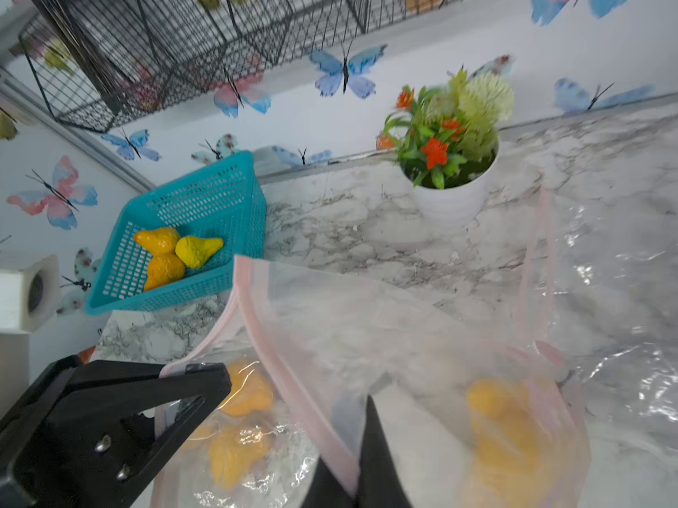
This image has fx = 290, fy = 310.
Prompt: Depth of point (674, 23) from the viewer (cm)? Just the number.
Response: 34.8

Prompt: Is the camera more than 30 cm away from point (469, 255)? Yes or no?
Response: yes

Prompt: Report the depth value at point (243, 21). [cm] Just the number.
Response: 41.2

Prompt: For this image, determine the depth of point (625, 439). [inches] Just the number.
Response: 10.9

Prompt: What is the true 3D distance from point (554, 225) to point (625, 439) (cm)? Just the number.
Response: 23.8

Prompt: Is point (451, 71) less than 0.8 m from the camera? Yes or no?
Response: yes

